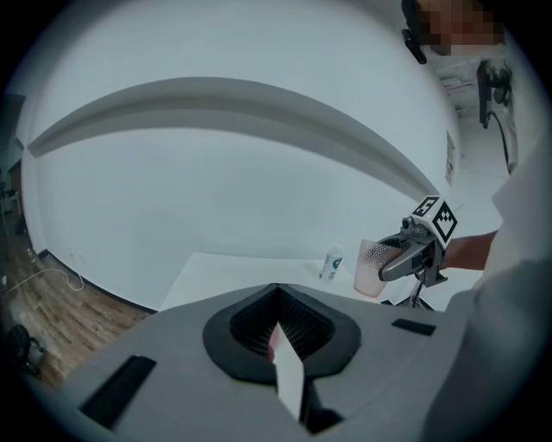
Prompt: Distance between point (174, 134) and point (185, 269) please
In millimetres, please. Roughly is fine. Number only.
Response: 603

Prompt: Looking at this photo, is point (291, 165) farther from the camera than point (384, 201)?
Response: no

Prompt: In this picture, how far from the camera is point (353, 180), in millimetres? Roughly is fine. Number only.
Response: 670

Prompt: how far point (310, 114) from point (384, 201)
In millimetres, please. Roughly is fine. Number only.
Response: 749

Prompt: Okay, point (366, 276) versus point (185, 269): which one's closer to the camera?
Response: point (366, 276)

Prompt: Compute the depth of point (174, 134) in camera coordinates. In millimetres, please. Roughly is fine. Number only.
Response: 439

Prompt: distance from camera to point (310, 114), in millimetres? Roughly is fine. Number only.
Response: 492

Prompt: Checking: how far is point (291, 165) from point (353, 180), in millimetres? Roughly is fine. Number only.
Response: 378

